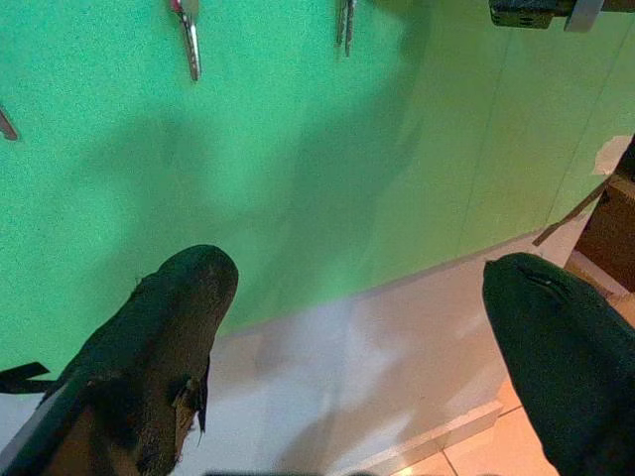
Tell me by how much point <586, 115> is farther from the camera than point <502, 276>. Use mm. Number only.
275
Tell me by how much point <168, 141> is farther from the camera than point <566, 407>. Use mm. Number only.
174
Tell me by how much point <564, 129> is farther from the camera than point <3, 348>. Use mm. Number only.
71
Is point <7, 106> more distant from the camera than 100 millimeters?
yes
